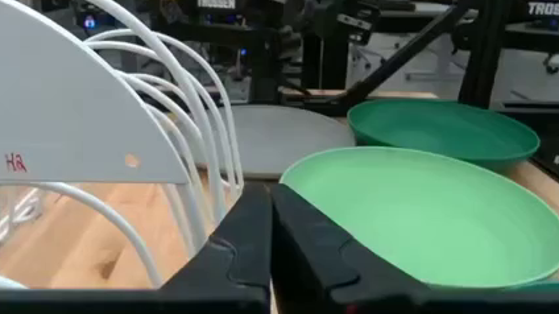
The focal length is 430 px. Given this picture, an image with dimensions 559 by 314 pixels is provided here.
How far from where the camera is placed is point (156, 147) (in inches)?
6.19

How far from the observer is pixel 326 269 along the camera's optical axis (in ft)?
0.22

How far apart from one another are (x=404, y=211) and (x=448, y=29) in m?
0.52

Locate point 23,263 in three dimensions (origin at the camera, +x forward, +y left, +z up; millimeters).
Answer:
(356, 224, -93)

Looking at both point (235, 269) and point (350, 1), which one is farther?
point (350, 1)

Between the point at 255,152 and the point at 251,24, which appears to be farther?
the point at 251,24

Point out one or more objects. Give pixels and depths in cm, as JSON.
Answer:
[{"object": "dark green plate", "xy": [444, 132], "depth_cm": 71.1}, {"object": "mint plate", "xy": [427, 218], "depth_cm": 42.5}]

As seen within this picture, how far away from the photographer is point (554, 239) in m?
0.39

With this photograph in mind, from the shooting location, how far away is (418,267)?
363 millimetres

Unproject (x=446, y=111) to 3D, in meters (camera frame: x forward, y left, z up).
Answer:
(0.742, -0.276, 0.077)

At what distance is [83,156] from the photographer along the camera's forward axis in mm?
154

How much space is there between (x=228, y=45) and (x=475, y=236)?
20.10 inches

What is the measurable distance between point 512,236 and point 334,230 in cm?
38.3

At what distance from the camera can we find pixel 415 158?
52.2 centimetres

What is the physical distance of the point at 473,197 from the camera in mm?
461

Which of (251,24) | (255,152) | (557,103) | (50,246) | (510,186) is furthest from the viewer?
(557,103)

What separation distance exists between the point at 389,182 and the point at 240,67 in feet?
1.36

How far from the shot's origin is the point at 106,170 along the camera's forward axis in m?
0.16
